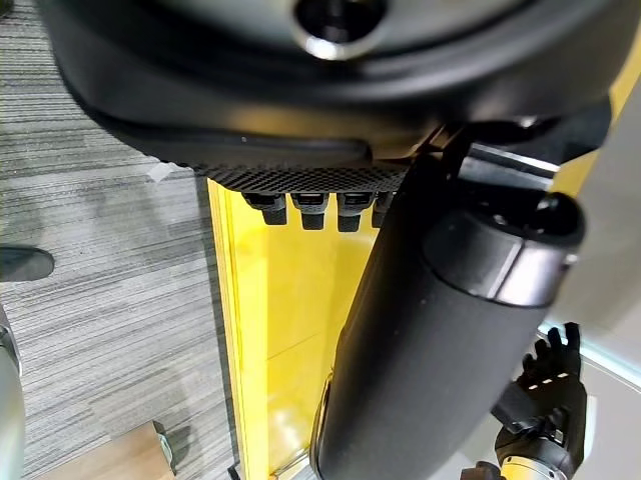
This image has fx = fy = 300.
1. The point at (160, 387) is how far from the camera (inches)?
32 in
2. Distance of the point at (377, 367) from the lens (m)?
0.06 m
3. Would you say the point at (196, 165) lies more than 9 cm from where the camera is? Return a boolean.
false
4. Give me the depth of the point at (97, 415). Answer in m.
0.74 m
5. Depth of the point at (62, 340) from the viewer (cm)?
62 cm
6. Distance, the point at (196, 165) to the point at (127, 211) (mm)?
662 mm
